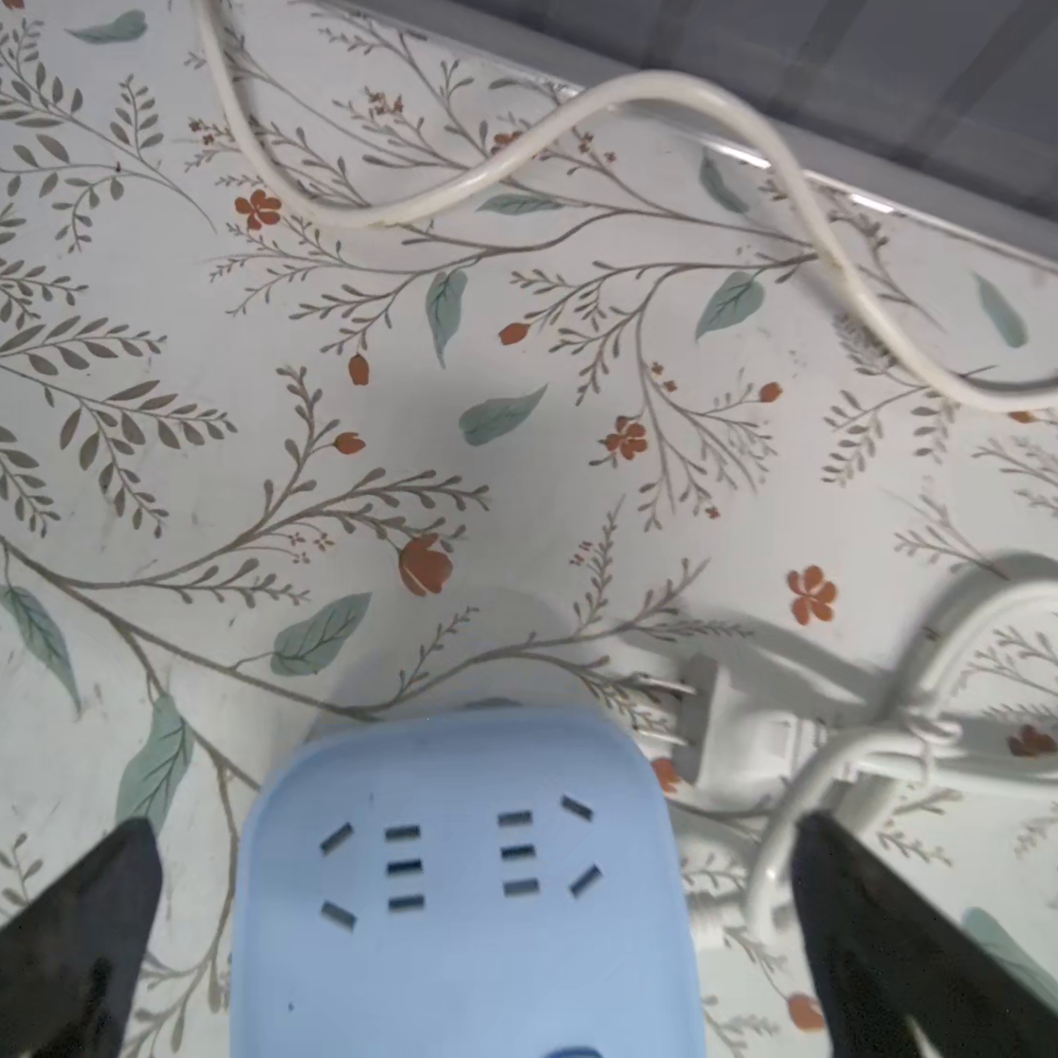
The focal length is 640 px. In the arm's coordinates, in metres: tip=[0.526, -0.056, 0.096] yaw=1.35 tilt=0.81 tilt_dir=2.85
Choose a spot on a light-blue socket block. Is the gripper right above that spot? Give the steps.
Light-blue socket block: pixel (464, 946)
Spot straight below the gripper: (452, 815)
Offset right in the image: about 0.003 m
Offset up in the image: about -0.024 m
Image right, in the arm's axes = (cos(yaw), sin(yaw)) = (cos(1.35), sin(1.35)) = (0.219, 0.976)
Image up, in the arm's axes = (-sin(yaw), cos(yaw)) = (-0.976, 0.219)
Move = offset right * image right + offset up * image up = 0.003 * (0.219, 0.976) + (-0.024) * (-0.976, 0.219) = (0.024, -0.002) m
Target = tip + move = (0.526, -0.056) + (0.024, -0.002) = (0.550, -0.058) m
Length of the move = sqrt(0.024^2 + (-0.002)^2) = 0.024 m
Lined up (within 0.02 m)? 0.024 >= 0.02, so no
